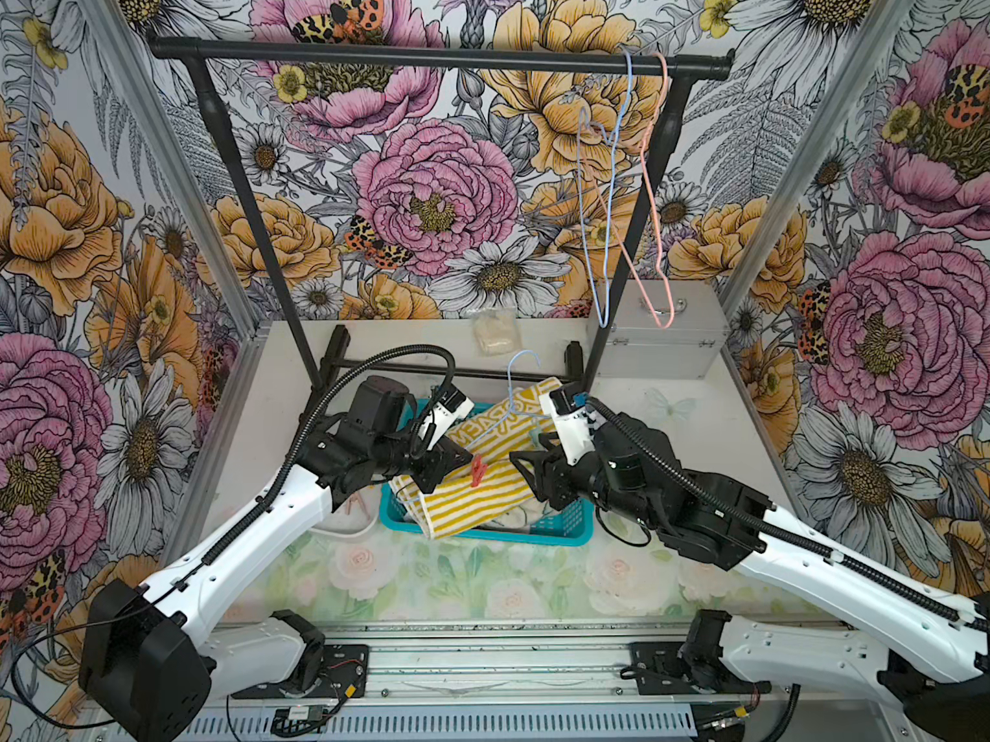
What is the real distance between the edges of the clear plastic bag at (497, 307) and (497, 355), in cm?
13.6
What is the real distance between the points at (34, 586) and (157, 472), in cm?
27.8
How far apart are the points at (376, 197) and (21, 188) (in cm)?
55.5
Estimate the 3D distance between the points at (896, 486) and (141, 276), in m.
1.29
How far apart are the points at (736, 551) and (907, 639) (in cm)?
14.1
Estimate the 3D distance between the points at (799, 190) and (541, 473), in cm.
83.2
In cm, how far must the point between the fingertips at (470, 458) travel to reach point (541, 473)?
18.5
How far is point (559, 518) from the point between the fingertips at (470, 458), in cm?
25.9
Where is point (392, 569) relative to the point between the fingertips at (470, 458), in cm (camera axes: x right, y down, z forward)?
-13.3, 21.0, 9.3
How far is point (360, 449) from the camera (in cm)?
60.0
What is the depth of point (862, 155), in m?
0.83
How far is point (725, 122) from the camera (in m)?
0.91
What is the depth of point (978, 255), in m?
0.65
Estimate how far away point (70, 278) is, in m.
0.71
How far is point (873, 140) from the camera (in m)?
0.81
